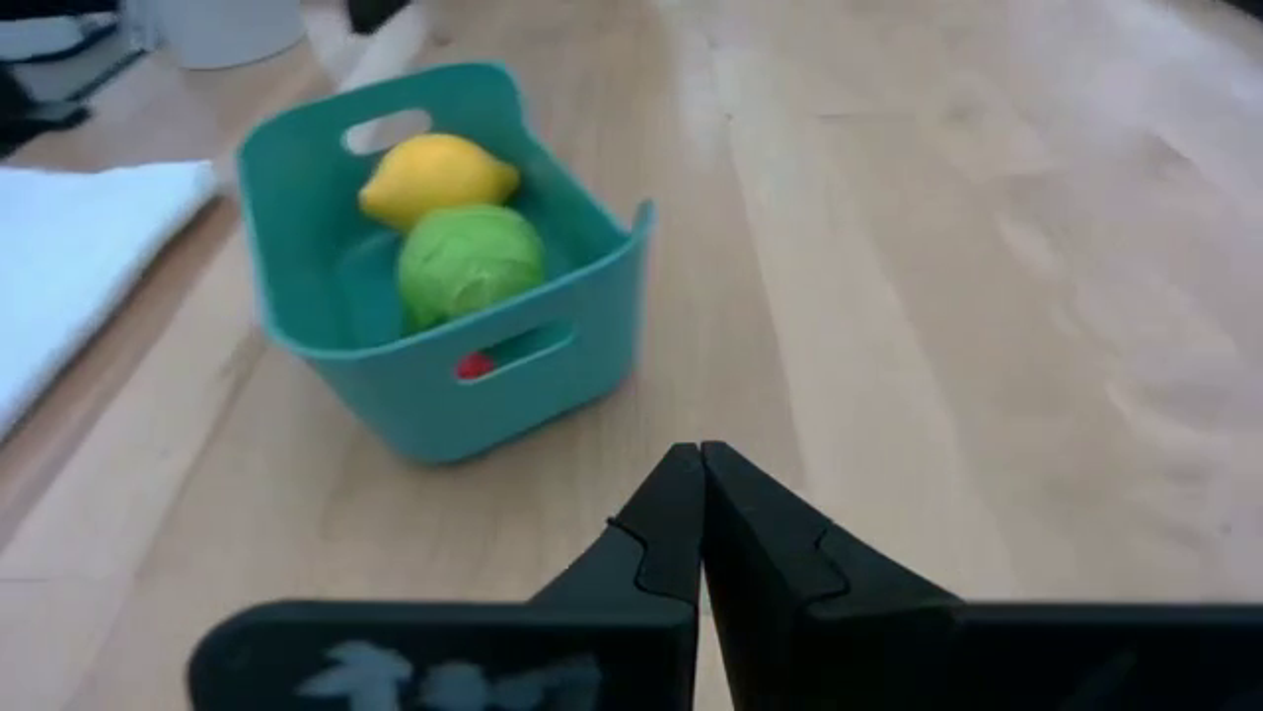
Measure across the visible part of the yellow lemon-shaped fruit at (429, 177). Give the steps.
Actual size ≈ 5.4 cm
Edge pixels: (360, 199), (494, 158)
Size in pixels = sqrt((494 - 360)^2 + (199 - 158)^2) = 140 px
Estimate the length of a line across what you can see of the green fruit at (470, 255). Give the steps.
Actual size ≈ 4.8 cm
Edge pixels: (399, 280), (536, 233)
Size in pixels = sqrt((536 - 399)^2 + (280 - 233)^2) = 145 px
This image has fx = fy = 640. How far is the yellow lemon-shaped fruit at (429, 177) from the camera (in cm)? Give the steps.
Depth = focal length * actual size / size in pixels = 640 * 5.4 / 140 = 24.7 cm
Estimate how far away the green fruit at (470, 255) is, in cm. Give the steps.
Depth = focal length * actual size / size in pixels = 640 * 4.8 / 145 = 21.2 cm
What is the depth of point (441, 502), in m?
0.19
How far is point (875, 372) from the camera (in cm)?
21.2
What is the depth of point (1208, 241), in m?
0.24
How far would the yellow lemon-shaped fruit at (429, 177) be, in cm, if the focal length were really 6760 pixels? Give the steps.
Depth = focal length * actual size / size in pixels = 6760 * 5.4 / 140 = 260.7 cm
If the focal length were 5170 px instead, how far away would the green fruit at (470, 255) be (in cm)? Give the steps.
Depth = focal length * actual size / size in pixels = 5170 * 4.8 / 145 = 171.1 cm
